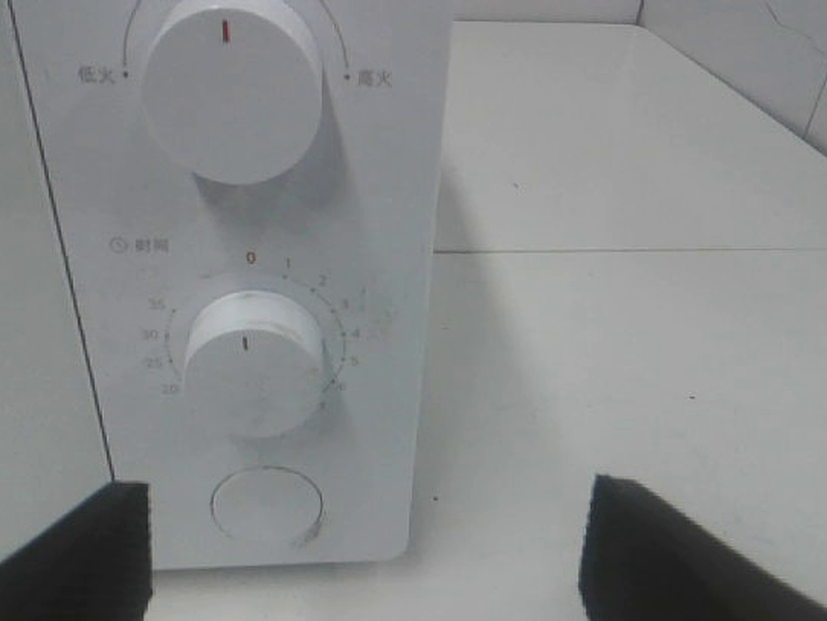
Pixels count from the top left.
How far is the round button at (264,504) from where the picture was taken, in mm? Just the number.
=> 249
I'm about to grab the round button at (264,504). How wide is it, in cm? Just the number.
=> 4
